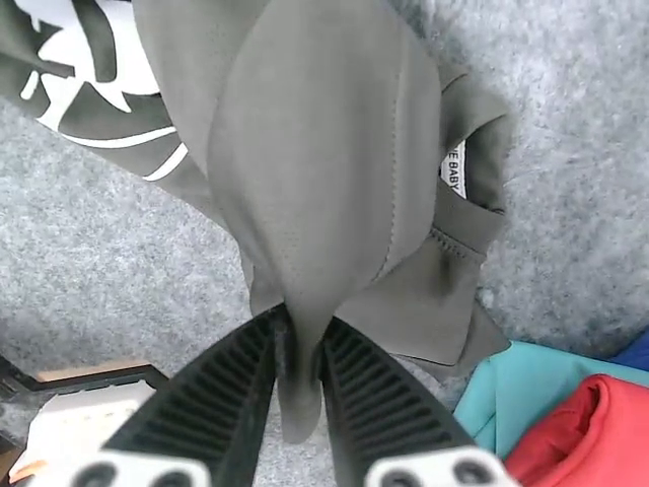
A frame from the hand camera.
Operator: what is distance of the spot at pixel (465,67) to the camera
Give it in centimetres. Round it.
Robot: 18 centimetres.
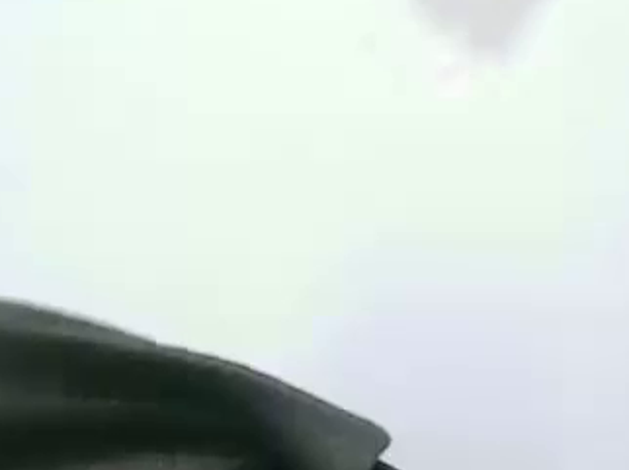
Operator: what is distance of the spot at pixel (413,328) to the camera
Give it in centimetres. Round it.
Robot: 57 centimetres.
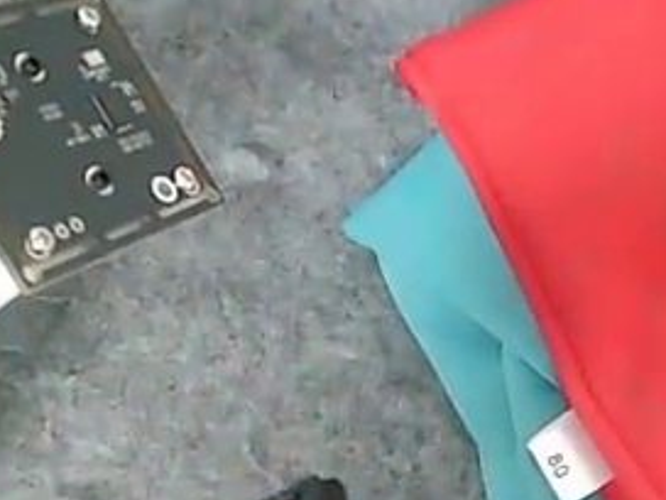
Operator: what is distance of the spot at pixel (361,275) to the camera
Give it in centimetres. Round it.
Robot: 24 centimetres.
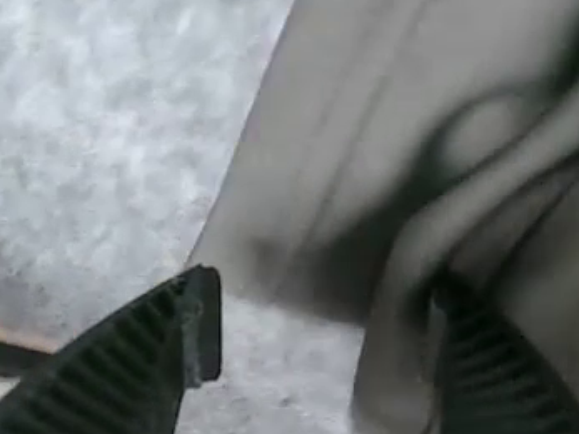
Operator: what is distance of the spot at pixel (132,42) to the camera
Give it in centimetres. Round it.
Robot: 12 centimetres.
